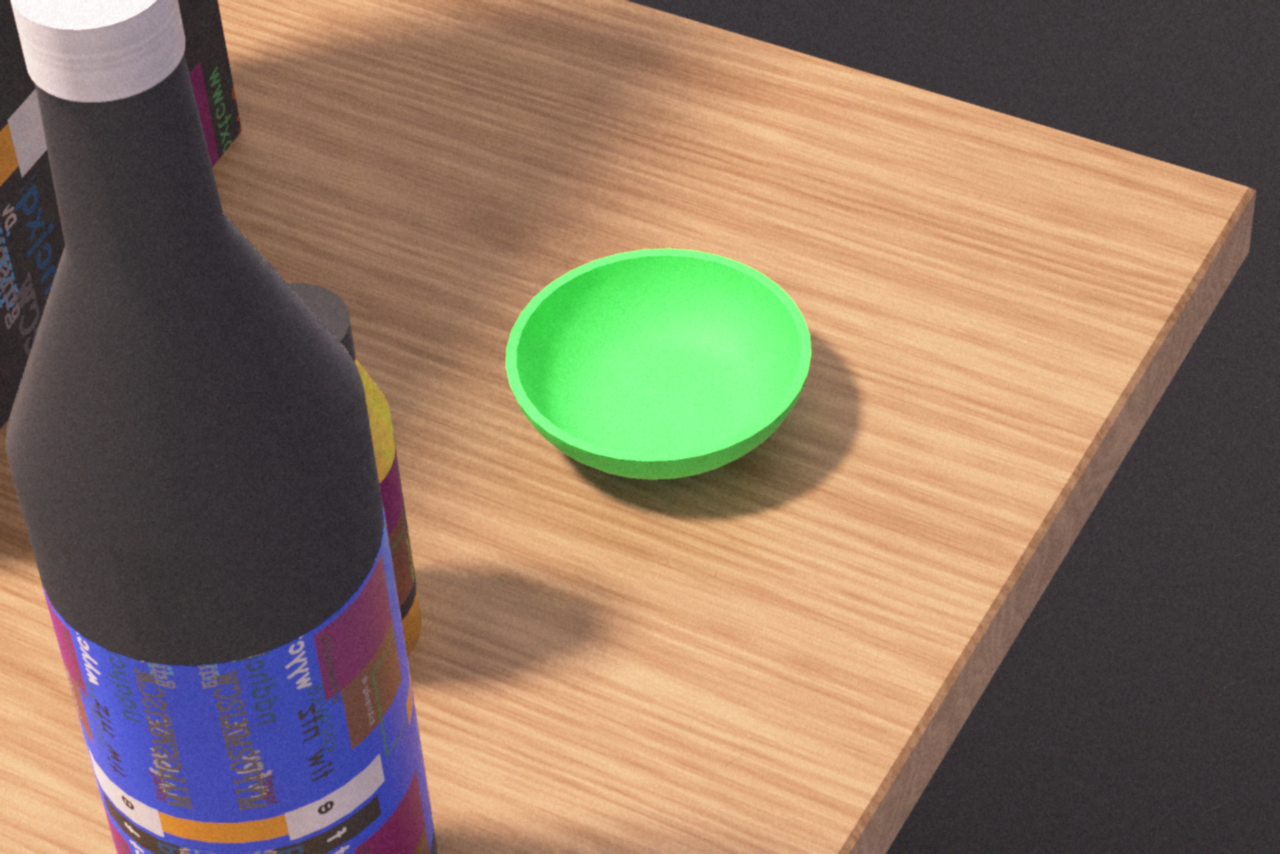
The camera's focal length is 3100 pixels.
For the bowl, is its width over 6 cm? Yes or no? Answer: yes
